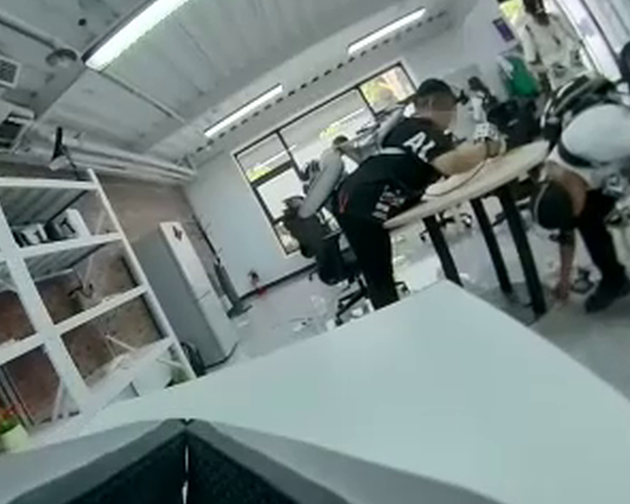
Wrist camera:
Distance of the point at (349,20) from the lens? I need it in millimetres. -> 3579
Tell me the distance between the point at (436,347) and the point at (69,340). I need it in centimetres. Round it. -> 243
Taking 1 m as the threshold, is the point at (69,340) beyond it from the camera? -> yes
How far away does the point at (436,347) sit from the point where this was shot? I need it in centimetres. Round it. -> 41
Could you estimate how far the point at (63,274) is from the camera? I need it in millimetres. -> 2002
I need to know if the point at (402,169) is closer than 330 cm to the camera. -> yes
